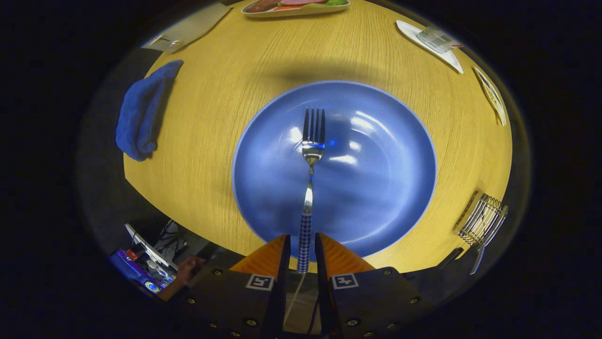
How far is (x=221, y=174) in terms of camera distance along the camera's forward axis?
17.1 centimetres

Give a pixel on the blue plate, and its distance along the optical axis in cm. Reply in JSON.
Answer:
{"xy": [385, 189], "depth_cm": 15.2}

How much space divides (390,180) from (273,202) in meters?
0.128

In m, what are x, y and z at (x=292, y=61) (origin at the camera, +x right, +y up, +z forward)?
(-0.014, 0.147, 0.126)

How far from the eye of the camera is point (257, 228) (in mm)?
144

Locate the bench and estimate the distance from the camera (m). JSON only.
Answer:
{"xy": [211, 118], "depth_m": 0.152}

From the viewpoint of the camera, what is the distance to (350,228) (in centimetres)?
16.6

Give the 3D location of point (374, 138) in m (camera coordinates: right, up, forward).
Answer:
(0.068, 0.043, 0.138)

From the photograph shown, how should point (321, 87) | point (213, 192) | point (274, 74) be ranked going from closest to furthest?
point (321, 87), point (274, 74), point (213, 192)

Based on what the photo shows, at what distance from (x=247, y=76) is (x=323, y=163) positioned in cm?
14.6

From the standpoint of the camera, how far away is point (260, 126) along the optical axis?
0.400 ft

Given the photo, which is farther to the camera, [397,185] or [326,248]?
[397,185]

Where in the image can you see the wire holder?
(483, 220)

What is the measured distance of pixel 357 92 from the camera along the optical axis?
0.365ft

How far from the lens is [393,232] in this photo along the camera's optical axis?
150 mm

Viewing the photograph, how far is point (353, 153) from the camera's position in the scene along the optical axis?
14.5cm

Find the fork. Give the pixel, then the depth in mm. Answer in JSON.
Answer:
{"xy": [310, 189], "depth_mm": 147}

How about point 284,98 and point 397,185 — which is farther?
point 397,185

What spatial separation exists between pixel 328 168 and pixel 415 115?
0.106 m

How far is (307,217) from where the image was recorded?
13.8 centimetres

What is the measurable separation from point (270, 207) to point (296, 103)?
0.120 m
